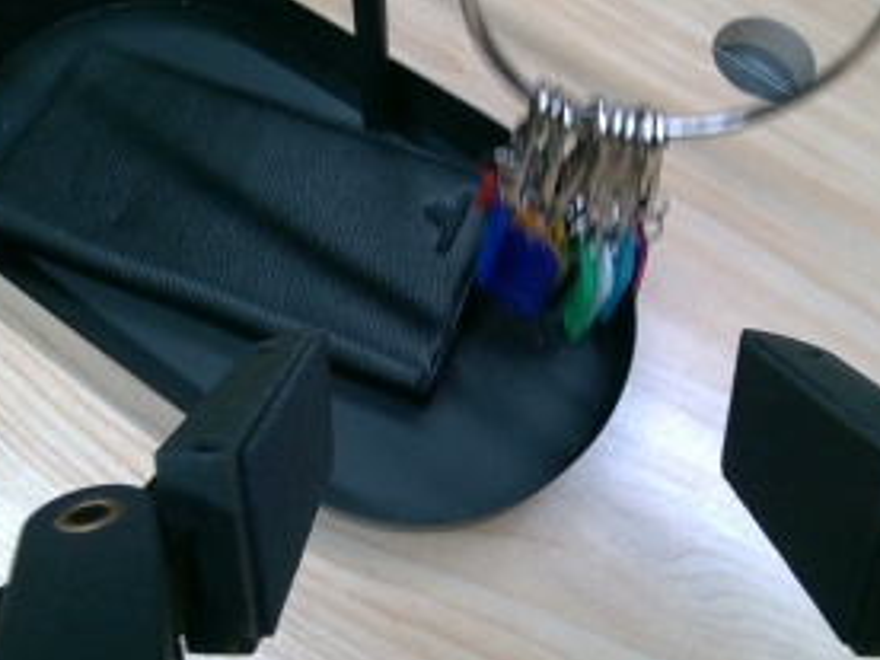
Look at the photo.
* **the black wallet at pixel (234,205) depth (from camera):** 26 cm
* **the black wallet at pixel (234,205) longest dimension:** 18 cm
